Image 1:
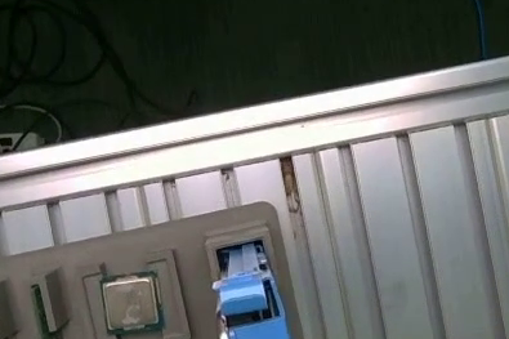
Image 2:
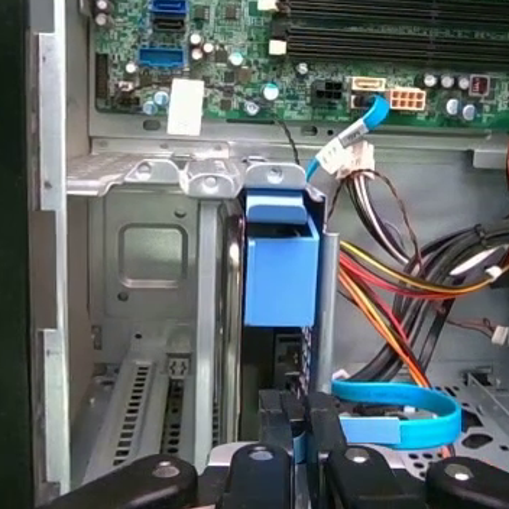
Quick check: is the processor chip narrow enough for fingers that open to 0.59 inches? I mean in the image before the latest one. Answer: No
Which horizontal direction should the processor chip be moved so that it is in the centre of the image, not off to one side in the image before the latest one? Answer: Right
